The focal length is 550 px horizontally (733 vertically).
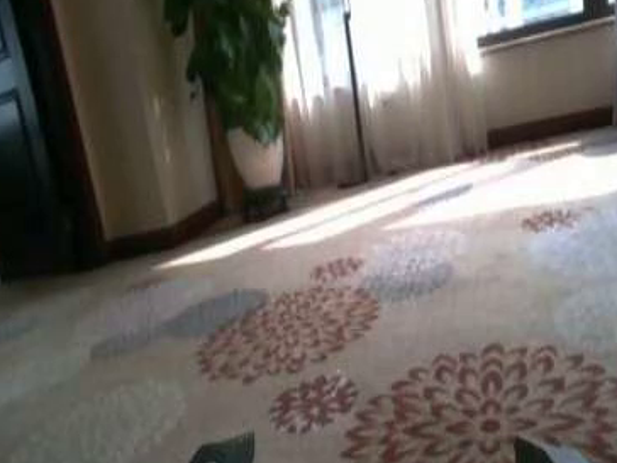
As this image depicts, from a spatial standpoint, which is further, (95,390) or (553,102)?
(553,102)

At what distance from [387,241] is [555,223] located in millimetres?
647

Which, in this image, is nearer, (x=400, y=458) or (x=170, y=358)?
(x=400, y=458)

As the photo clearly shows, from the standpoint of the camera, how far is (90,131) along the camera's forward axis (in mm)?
3191

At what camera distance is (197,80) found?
3517 mm

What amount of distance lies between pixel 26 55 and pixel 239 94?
1.122 metres

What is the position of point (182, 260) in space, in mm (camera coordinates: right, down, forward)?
(-624, 110, 2822)

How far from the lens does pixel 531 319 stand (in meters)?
1.325

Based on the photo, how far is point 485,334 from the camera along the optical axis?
4.316 ft

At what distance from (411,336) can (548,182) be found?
1.337 m

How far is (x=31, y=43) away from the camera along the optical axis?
121.45 inches

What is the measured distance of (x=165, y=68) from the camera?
3303mm

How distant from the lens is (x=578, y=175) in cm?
236.9

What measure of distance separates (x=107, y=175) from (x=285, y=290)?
1.644 m

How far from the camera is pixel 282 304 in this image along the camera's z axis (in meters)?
1.882

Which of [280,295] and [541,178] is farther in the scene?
[541,178]

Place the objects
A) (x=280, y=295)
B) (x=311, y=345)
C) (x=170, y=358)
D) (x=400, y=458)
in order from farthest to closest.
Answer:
(x=280, y=295)
(x=170, y=358)
(x=311, y=345)
(x=400, y=458)

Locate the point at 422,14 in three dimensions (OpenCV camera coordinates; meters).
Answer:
(0.712, -1.004, 3.394)

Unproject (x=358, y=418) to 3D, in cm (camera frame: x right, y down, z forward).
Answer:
(10.8, 29.7, 115.5)

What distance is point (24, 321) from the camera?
2518 millimetres

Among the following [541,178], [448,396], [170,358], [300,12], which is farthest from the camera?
[300,12]

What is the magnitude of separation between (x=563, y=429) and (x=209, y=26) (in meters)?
2.607

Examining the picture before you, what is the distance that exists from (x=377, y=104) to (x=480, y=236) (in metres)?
1.718
